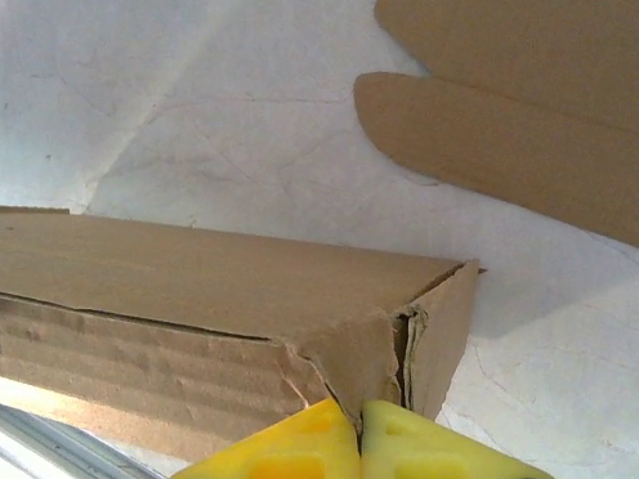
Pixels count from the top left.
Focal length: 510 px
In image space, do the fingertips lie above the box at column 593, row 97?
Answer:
no
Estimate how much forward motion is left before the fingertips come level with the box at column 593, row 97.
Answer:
about 18.8 centimetres
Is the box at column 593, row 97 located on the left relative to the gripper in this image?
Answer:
no
